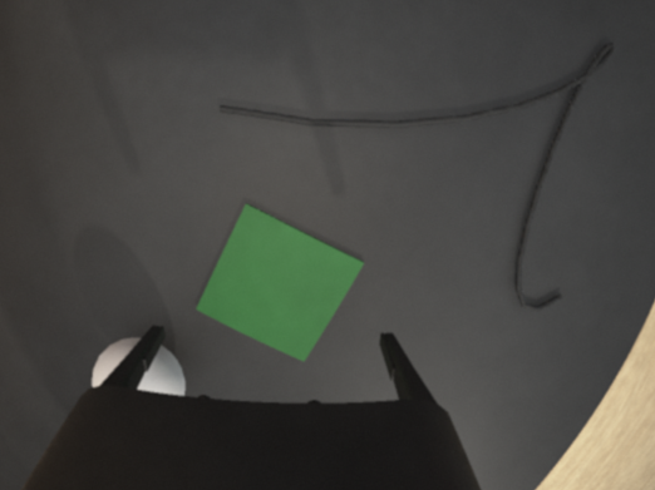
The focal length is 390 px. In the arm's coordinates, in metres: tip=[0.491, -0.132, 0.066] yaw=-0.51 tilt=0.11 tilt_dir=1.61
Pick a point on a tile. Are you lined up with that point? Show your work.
Tile: at (277, 283)
Where the gripper would land: (280, 300)
Offset right in the image: about -0.001 m
Offset up in the image: about 0.011 m
Image right, in the arm's axes = (cos(yaw), sin(yaw)) = (cos(-0.51), sin(-0.51)) = (0.873, -0.488)
Image up, in the arm's axes = (-sin(yaw), cos(yaw)) = (0.488, 0.873)
Move = offset right * image right + offset up * image up = -0.001 * (0.873, -0.488) + 0.011 * (0.488, 0.873) = (0.004, 0.010) m
New position = tip + move = (0.491, -0.132) + (0.004, 0.010) = (0.495, -0.122) m
Distance to move = sqrt(0.004^2 + 0.010^2) = 0.011 m
Lined up (within 0.02 m)? 0.011 < 0.02, so yes
